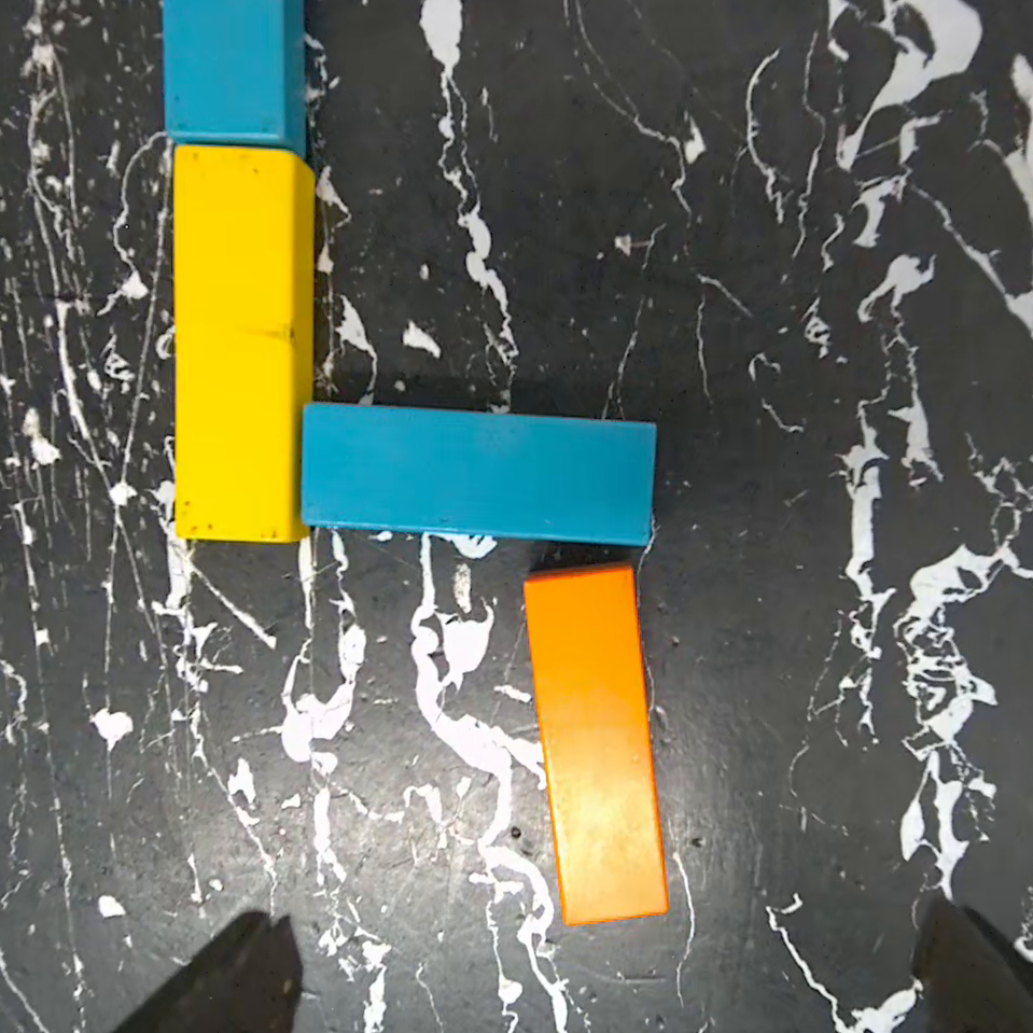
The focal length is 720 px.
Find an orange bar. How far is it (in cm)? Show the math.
Location: (599, 747)
Edges: (577, 569), (617, 920)
Span in pixels = √((617 - 577)² + (920 - 569)²) = 353 px
Real span ≈ 9.0 cm
Distance = focal length · real span / span in pixels = 720 · 9.0 / 353 = 18.4 cm
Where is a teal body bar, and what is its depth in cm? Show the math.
Location: (480, 477)
Edges: (302, 464), (653, 486)
Span in pixels = √((653 - 302)² + (486 - 464)²) = 352 px
Real span ≈ 9.0 cm
Distance = focal length · real span / span in pixels = 720 · 9.0 / 352 = 18.4 cm
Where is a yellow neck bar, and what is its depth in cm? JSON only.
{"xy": [243, 343], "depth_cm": 18.1}
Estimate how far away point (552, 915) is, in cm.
21.2
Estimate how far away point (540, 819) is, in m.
0.209
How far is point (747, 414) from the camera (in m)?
0.199
